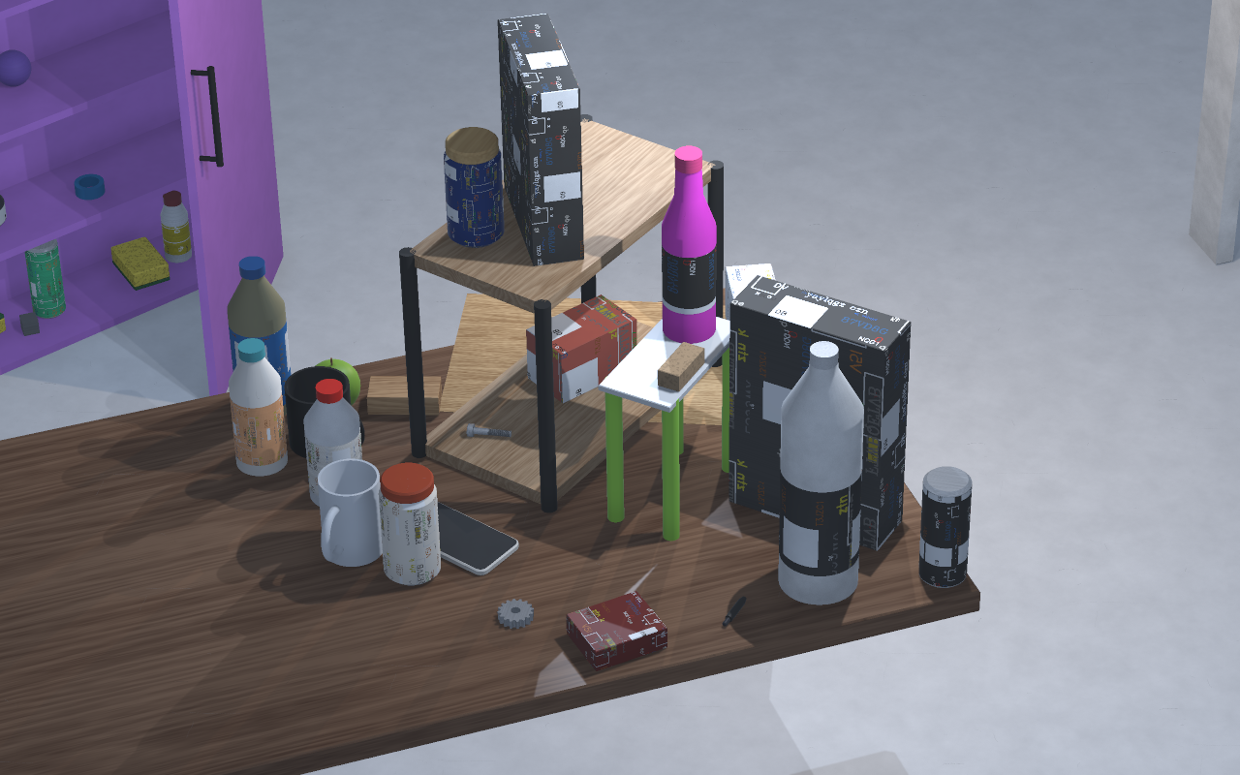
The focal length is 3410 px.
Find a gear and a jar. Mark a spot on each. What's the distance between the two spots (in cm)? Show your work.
Gear: pixel (515, 613), depth ≈ 370.9 cm
Jar: pixel (409, 524), depth ≈ 370.9 cm
Difference across the image ≈ 15.1 cm
Depth difference = 370.9 − 370.9 = 0.0 cm
Straight-line distance = √(difference across the image² + depth difference²) = √(15.1² + 0.0²) = 15.1 cm
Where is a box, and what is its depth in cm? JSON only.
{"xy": [778, 364], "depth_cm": 373.2}
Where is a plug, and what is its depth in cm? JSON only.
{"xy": [734, 610], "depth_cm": 371.0}
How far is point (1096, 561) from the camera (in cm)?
496.9
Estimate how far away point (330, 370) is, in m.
3.966
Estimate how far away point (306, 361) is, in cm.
540.4
